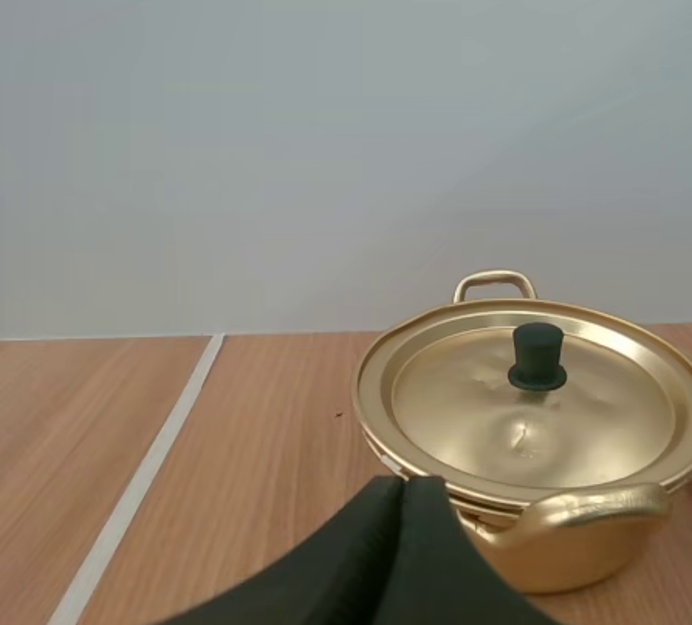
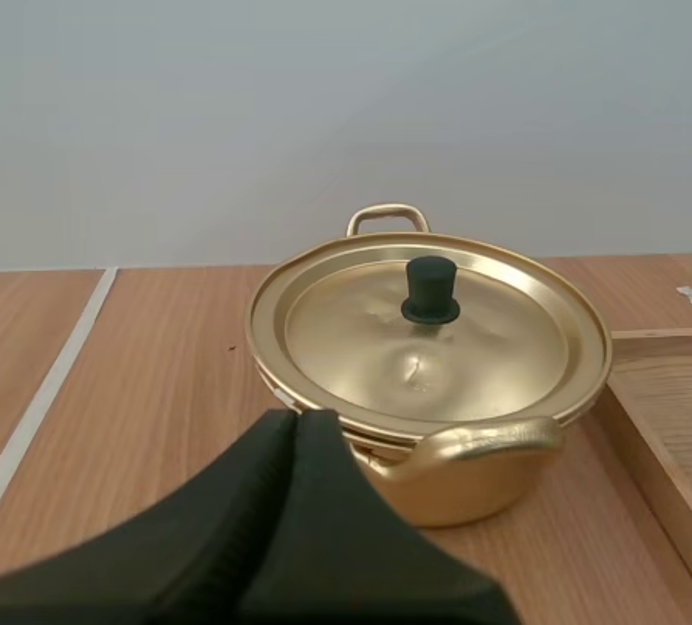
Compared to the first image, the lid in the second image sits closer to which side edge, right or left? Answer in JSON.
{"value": "left"}
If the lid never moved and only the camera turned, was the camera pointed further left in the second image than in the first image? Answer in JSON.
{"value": "no"}
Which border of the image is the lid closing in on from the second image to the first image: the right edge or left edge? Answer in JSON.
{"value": "right edge"}
